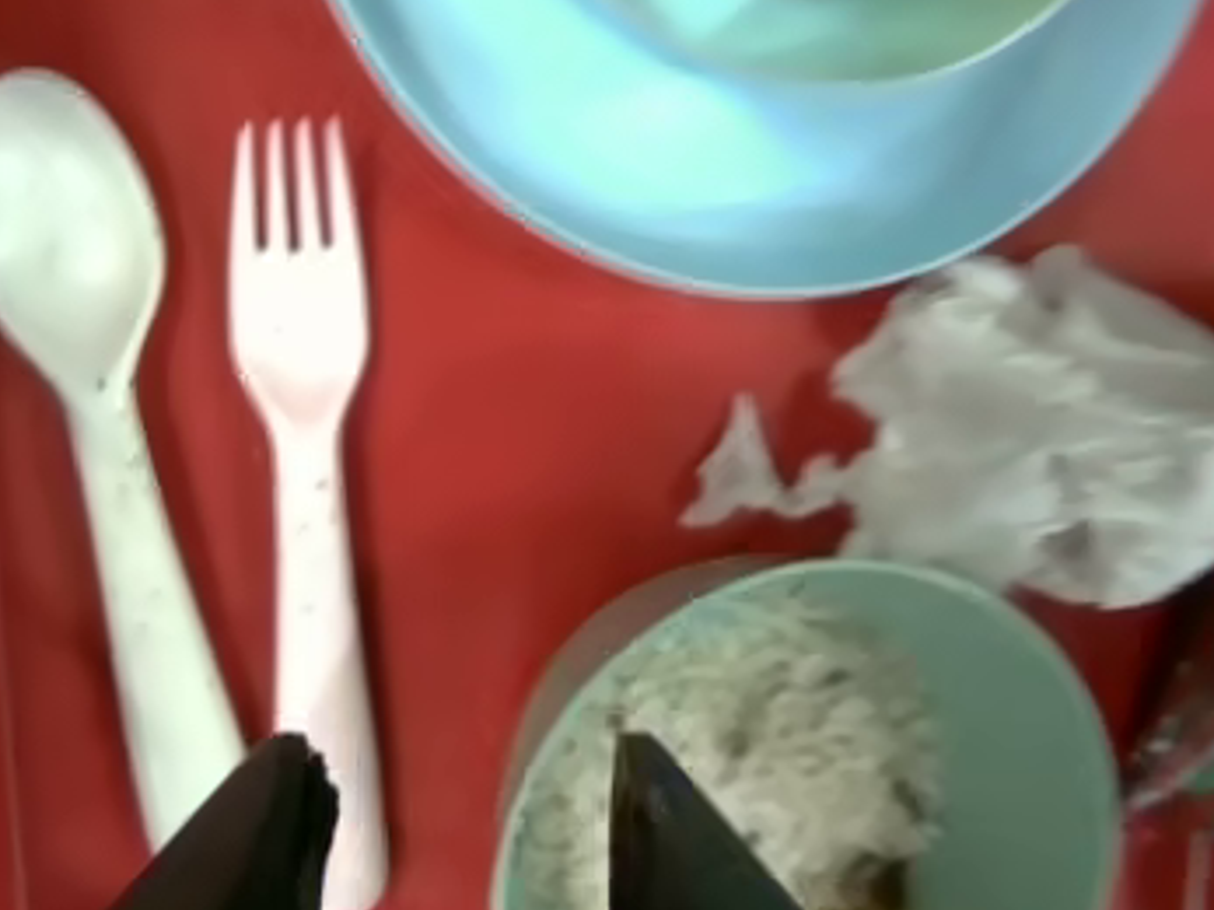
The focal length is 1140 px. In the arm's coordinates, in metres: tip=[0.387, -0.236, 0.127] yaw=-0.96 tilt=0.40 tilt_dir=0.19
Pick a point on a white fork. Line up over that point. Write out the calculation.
White fork: at (302, 390)
Going straight down, the gripper lands at: (353, 495)
Error right in the image ≈ -0.010 m
Error up in the image ≈ 0.022 m
Image right, in the arm's axes = (cos(yaw), sin(yaw)) = (cos(-0.96), sin(-0.96)) = (0.574, -0.819)
Image up, in the arm's axes = (-sin(yaw), cos(yaw)) = (0.819, 0.574)
Move = error right × image right + error up × image up = -0.010 × (0.574, -0.819) + 0.022 × (0.819, 0.574) = (0.012, 0.021) m
New position = tip + move = (0.387, -0.236) + (0.012, 0.021) = (0.399, -0.215) m
Distance to move = √(0.012² + 0.021²) = 0.024 m
Lined up before moving (within 0.02 m)? 0.024 ≥ 0.02, so no
